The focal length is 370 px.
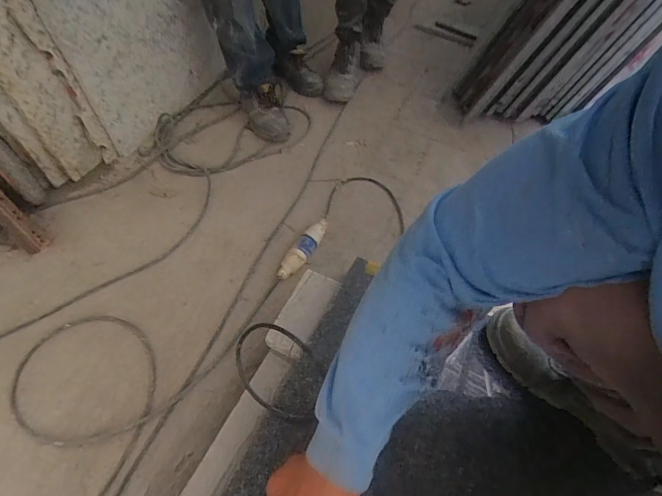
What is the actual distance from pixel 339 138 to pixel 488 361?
832 mm

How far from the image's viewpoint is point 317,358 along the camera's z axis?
0.602 metres

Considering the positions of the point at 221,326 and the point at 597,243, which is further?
the point at 221,326

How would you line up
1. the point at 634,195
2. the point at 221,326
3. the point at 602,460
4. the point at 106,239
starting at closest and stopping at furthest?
the point at 634,195, the point at 602,460, the point at 221,326, the point at 106,239

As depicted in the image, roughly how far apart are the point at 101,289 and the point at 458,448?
31.23 inches

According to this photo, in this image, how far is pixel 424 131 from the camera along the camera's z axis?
132.2 centimetres

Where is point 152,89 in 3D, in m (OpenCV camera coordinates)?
(-0.547, -0.484, 1.096)

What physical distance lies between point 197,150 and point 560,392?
114.6cm

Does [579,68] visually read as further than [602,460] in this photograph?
Yes

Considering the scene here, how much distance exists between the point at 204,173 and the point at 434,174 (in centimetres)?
72.5

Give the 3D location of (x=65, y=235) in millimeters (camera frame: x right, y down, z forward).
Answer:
(-677, -31, 899)

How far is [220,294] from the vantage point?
847 millimetres

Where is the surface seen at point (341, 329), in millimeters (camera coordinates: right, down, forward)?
(16, 139, 633)

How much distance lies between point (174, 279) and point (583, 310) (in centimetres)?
79.5

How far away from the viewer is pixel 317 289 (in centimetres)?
69.8

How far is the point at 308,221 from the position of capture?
1.024m

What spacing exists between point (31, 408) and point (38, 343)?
13.2cm

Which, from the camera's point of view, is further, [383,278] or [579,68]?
[579,68]

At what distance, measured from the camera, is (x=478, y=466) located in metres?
0.539

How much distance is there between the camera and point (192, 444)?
67.4cm

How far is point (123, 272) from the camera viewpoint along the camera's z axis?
2.948 feet

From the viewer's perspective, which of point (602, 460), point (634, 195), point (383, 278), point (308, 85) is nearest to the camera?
point (634, 195)

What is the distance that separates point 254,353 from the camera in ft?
2.530
